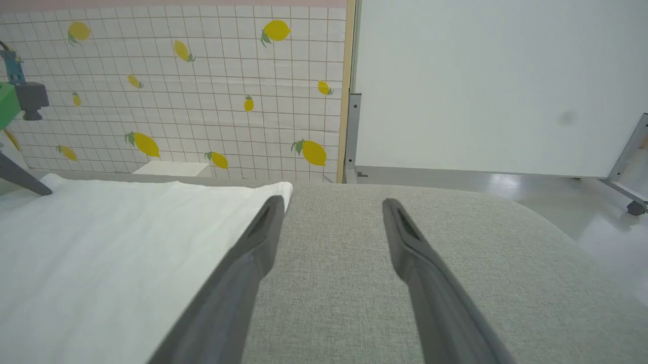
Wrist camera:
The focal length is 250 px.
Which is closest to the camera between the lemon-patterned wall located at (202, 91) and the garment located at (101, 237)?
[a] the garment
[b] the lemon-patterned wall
a

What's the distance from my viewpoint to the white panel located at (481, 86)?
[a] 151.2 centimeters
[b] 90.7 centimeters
b

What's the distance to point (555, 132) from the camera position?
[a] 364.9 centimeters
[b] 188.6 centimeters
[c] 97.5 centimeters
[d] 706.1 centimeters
c

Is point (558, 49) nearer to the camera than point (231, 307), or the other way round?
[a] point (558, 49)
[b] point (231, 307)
b

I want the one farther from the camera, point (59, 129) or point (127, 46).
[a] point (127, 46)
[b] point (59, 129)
b

